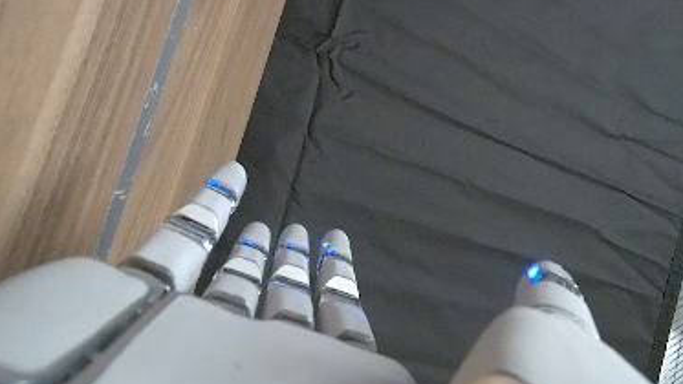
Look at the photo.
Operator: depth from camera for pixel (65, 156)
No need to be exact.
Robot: 20 centimeters
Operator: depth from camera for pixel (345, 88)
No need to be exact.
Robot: 65 centimeters
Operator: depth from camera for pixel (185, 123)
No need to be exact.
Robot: 33 centimeters
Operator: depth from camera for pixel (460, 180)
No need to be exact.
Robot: 68 centimeters
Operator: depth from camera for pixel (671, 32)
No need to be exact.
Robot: 78 centimeters
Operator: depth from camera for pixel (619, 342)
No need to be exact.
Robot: 72 centimeters
